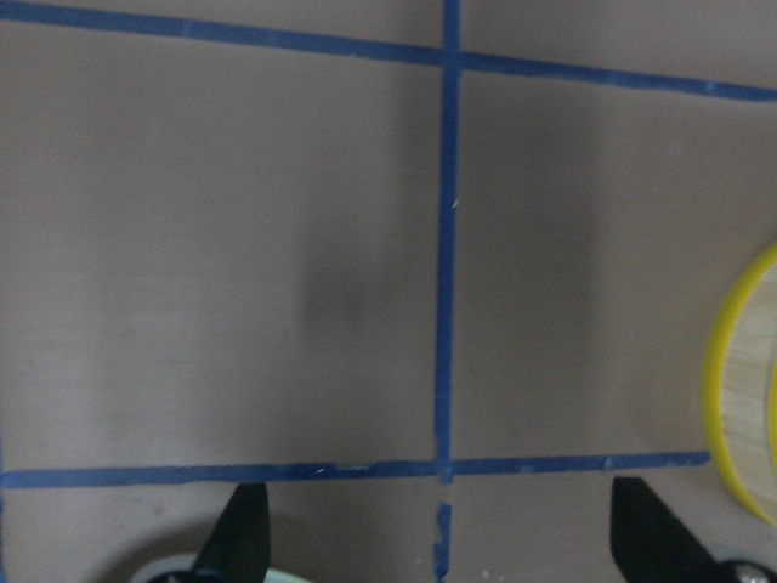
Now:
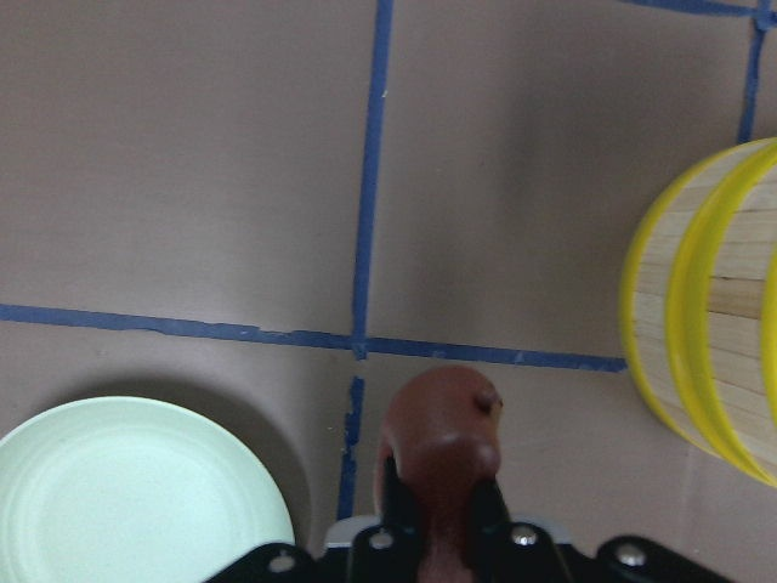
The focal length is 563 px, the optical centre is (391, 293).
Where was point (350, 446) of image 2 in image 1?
[440, 578]
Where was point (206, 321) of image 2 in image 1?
[278, 462]
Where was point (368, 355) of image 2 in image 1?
[454, 478]
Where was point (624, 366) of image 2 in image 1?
[709, 458]
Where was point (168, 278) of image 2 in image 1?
[232, 421]
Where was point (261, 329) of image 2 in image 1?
[338, 465]
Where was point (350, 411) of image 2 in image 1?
[438, 540]
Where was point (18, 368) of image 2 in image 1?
[65, 540]
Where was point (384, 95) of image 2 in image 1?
[454, 204]
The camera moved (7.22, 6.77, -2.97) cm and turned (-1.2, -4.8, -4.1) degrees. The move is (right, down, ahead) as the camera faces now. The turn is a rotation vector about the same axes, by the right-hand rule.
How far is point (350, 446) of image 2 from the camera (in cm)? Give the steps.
Same point in image 1: (440, 578)
Lens distortion: small
Without the rotation = (440, 578) rotated by (1.2, 4.8, 4.1) degrees = (467, 570)
Disparity in y = 570 - 446 = 124 px
Pixels from centre = 570 - 293 = 277 px
Depth = (focal length × move down - pixels from centre × move ahead) / disparity = (563 × 6.77 - 277 × (-2.97)) / 124 = (3811.51 - (-822.69)) / 124 = 4634.2 / 124 = 37.4 cm
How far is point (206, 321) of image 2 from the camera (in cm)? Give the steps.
Same point in image 1: (278, 462)
Lens distortion: small
Without the rotation = (278, 462) rotated by (1.2, 4.8, 4.1) degrees = (316, 440)
Disparity in y = 440 - 321 = 119 px
Pixels from centre = 440 - 293 = 147 px
Depth = (focal length × move down - pixels from centre × move ahead) / disparity = (563 × 6.77 - 147 × (-2.97)) / 119 = (3811.51 - (-436.59)) / 119 = 4248.1 / 119 = 35.7 cm
